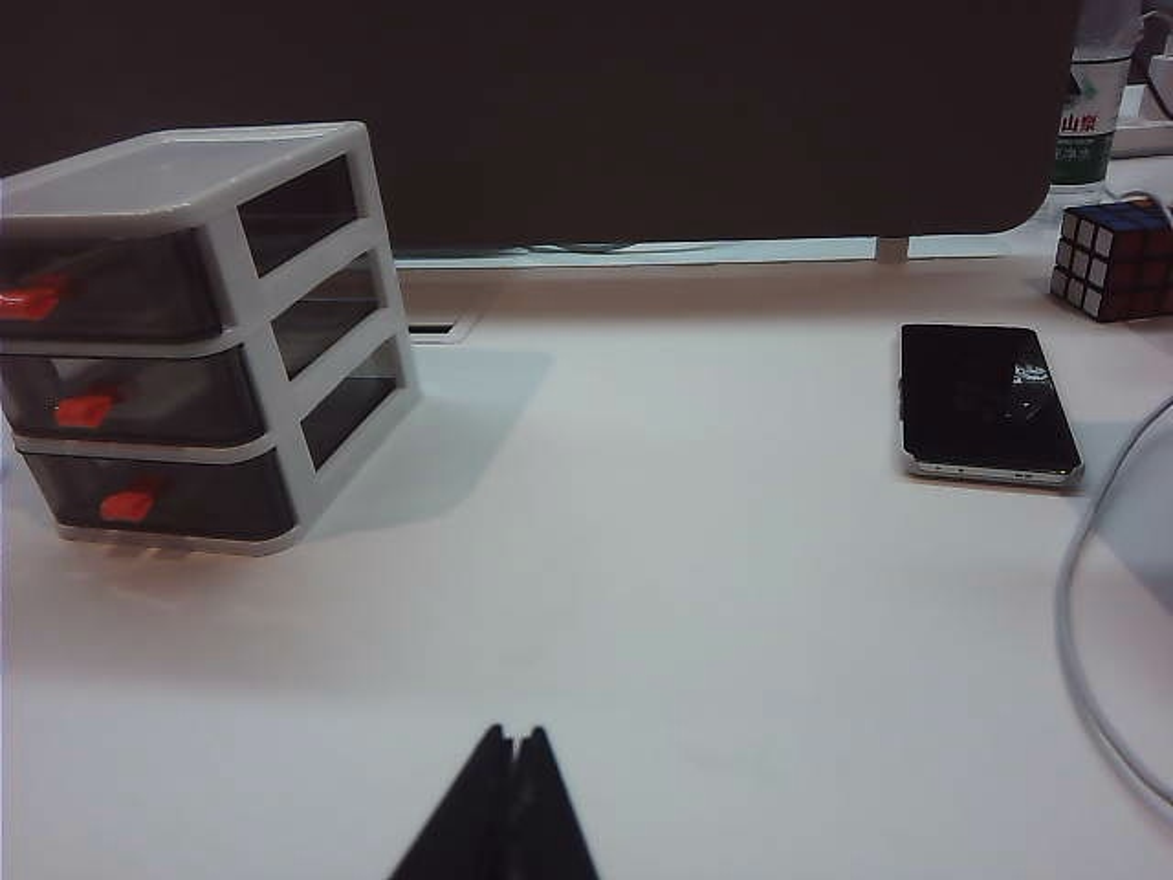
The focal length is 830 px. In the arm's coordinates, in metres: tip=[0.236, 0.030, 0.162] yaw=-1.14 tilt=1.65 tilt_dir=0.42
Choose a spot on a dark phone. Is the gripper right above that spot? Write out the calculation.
Dark phone: pixel (986, 402)
Going straight down, the gripper lands: below the image
Error right in the image ≈ 0.195 m
Error up in the image ≈ 0.320 m
Image right, in the arm's axes = (cos(yaw), sin(yaw)) = (cos(-1.14), sin(-1.14)) = (0.418, -0.909)
Image up, in the arm's axes = (-sin(yaw), cos(yaw)) = (0.909, 0.418)
Move = error right · image right + error up · image up = 0.195 · (0.418, -0.909) + 0.320 · (0.909, 0.418) = (0.372, -0.043) m
Goal = tip + move = (0.236, 0.030) + (0.372, -0.043) = (0.608, -0.013) m
Length of the move = √(0.372² + (-0.043)²) = 0.374 m
Lined up (within 0.02 m)? 0.374 ≥ 0.02, so no
